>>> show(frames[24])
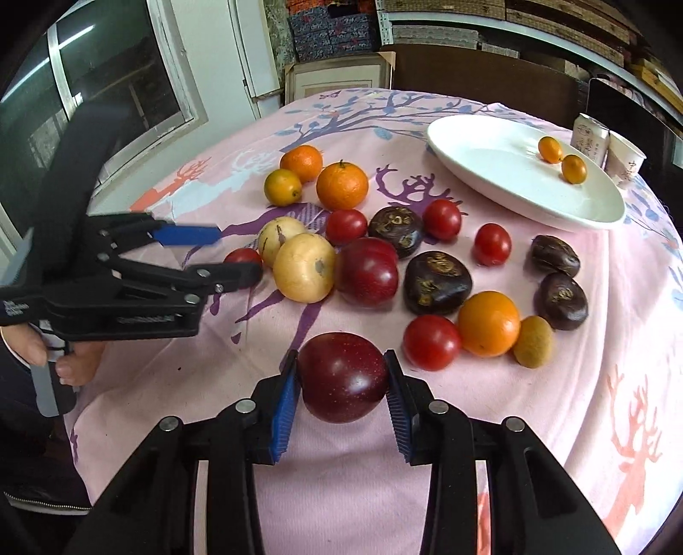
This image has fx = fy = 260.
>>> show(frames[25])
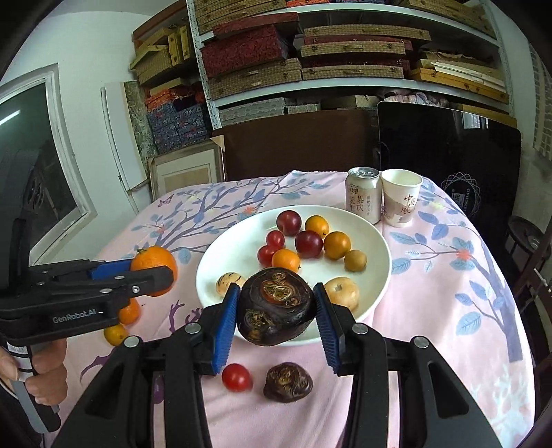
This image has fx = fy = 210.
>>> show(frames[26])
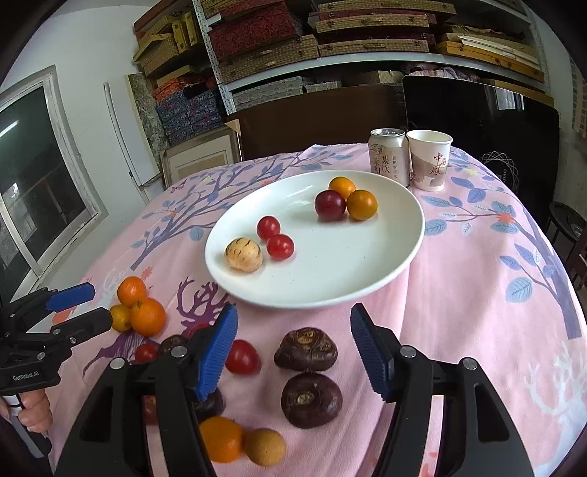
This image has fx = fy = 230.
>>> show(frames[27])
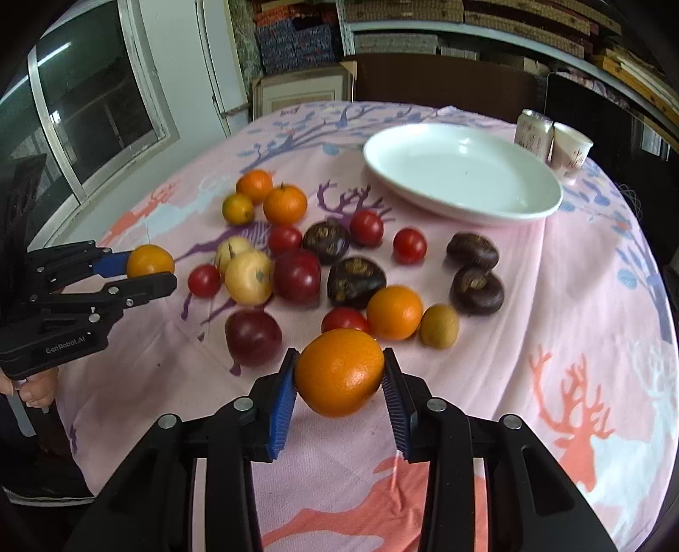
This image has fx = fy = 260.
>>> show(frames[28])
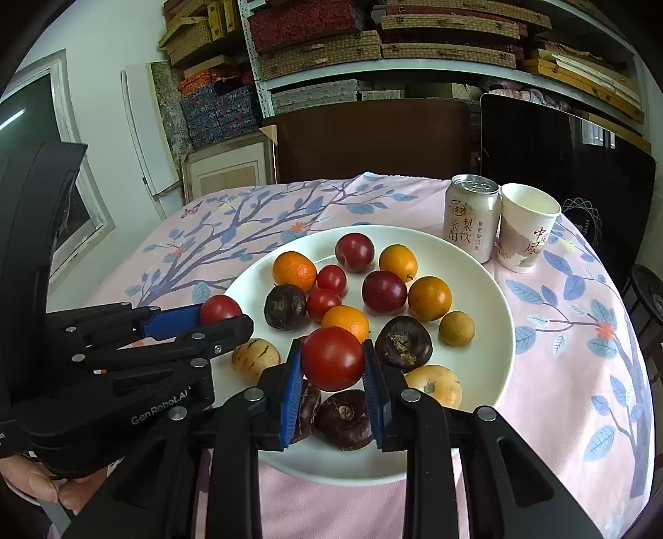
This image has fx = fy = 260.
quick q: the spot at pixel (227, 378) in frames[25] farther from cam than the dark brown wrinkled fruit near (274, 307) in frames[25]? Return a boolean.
true

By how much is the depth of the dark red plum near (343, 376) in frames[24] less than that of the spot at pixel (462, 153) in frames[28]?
70.0cm

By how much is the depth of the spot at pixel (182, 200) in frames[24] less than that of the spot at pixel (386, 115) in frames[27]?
16.7cm

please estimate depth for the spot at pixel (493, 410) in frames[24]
around 11.0cm

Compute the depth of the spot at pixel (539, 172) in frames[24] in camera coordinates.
around 22.7cm

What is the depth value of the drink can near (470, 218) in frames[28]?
around 22.1cm

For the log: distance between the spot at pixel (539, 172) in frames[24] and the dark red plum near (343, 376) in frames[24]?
around 32.1cm

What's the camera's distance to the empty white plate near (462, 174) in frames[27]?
around 28.2cm

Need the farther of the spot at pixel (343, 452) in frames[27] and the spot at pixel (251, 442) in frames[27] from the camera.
the spot at pixel (343, 452) in frames[27]

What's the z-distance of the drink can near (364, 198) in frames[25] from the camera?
around 31.3cm

